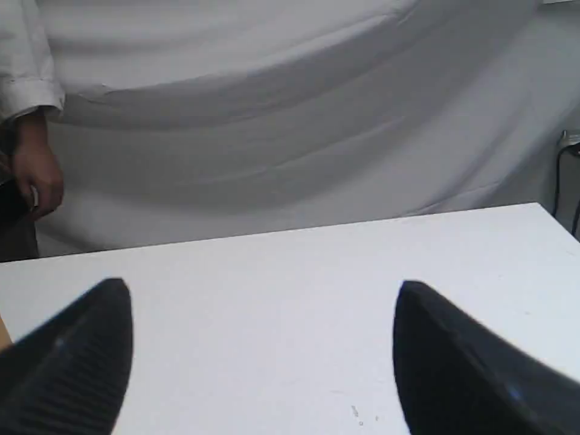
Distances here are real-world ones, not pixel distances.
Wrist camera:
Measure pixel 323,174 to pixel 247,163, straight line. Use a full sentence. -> The Euclidean distance from pixel 323,174 to pixel 247,163 measures 0.139 m.
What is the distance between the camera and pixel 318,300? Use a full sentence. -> Seen from the camera, pixel 318,300 lies at a depth of 0.541 m.
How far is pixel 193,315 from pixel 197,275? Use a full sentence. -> Pixel 193,315 and pixel 197,275 sit about 0.078 m from each other.
